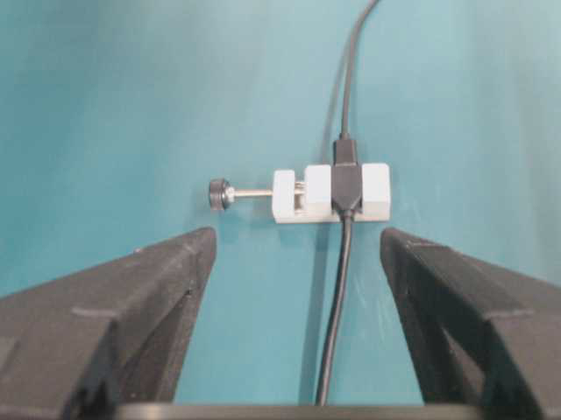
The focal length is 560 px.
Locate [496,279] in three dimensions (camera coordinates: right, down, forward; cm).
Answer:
(3.9, 1.3, 9.6)

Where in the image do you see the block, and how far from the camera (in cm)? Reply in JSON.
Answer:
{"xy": [317, 189], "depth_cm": 30.1}

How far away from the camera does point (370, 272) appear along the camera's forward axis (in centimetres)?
30.6

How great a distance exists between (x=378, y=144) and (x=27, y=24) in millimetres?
315

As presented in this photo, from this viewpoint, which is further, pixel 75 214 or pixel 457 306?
pixel 75 214

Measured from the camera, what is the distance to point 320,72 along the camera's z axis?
39.1 centimetres

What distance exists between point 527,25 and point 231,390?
1.039 feet

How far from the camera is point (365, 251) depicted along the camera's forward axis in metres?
0.312

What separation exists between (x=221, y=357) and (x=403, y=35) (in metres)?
0.260

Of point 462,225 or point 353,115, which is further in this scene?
point 353,115

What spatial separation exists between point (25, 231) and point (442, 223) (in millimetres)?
253

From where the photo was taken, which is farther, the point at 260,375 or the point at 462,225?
the point at 462,225

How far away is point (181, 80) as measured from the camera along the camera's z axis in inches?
15.91

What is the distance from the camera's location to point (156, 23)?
44.2 cm

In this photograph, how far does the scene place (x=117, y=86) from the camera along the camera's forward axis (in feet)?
1.343

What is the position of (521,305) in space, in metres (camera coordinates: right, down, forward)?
(0.038, 0.015, 0.083)

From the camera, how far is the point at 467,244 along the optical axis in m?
0.308

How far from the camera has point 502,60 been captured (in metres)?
0.375
